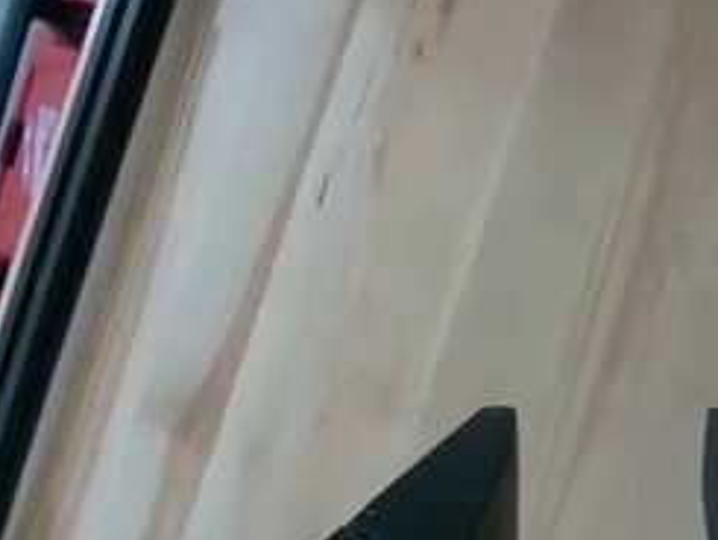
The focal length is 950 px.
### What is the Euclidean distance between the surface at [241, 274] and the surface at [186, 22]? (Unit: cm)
12.4

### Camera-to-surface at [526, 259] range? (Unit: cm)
37.5

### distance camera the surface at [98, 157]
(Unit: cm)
46.6

